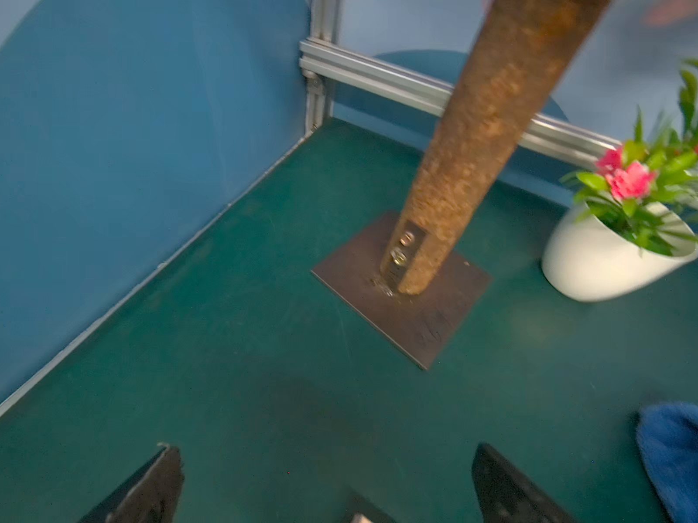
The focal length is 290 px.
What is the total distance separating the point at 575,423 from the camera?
0.804ft

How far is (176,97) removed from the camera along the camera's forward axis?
267mm

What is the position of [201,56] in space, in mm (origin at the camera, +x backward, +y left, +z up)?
(-279, 144, 187)

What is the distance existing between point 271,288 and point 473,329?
0.194 m

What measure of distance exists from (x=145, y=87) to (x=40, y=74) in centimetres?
7.3

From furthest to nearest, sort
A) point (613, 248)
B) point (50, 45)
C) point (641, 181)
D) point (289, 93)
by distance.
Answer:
point (289, 93), point (613, 248), point (641, 181), point (50, 45)

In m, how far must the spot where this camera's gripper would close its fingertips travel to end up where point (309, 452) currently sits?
0.132

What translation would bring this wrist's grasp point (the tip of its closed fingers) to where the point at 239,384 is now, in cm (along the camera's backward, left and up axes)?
(-12.6, 7.9, -3.7)

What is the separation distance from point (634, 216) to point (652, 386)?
0.143m

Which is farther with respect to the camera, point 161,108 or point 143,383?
point 161,108

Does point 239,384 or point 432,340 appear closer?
point 239,384

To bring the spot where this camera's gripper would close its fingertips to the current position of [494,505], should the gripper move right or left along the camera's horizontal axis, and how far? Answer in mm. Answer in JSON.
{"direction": "right", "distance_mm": 46}

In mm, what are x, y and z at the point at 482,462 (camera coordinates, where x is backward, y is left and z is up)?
(-87, -39, -55)

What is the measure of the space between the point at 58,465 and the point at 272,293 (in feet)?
0.591

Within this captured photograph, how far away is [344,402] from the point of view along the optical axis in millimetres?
225

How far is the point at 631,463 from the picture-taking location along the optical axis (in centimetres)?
23.5

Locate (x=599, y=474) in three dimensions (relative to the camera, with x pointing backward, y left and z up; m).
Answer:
(-0.226, -0.184, -0.148)

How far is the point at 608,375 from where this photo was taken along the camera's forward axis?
277 millimetres

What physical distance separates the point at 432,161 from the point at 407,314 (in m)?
0.132

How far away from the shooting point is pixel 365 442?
21.1 centimetres

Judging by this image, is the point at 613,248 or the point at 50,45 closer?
the point at 50,45

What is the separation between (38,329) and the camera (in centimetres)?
21.2

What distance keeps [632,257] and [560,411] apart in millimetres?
145

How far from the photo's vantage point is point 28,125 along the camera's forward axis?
175 millimetres

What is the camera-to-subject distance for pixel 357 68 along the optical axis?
0.423 metres

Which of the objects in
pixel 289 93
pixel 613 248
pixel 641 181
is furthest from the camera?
pixel 289 93

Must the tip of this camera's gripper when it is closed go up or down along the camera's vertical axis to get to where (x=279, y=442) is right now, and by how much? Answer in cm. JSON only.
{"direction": "down", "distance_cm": 6.8}
